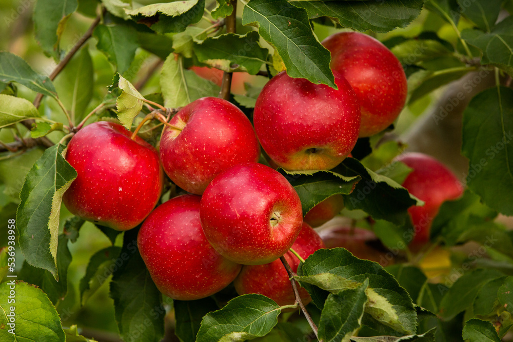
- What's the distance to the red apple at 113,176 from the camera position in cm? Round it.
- about 44cm
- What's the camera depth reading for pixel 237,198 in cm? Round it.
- about 40cm
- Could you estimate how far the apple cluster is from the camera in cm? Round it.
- about 41cm
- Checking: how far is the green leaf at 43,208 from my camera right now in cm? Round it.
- about 44cm
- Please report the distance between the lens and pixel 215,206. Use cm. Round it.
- about 40cm
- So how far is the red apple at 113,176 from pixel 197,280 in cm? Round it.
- about 9cm
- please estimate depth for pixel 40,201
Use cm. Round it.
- about 44cm
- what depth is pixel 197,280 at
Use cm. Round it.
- about 44cm
